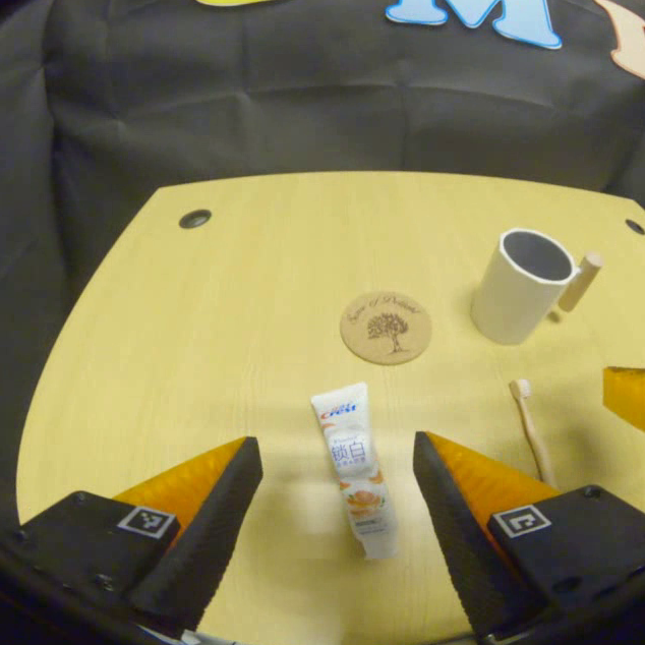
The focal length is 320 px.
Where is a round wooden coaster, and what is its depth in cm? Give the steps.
Location: (387, 318)
Edges: (340, 328), (430, 328)
Size in pixels = 430 - 340 = 90 px
Physical size ≈ 10.0 cm
Depth = focal length · physical size / size in pixels = 320 · 10.0 / 90 = 35.6 cm
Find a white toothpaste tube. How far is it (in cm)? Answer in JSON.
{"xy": [342, 410], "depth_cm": 24.9}
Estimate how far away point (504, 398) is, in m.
0.280
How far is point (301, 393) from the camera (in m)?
0.295
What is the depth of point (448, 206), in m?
0.518
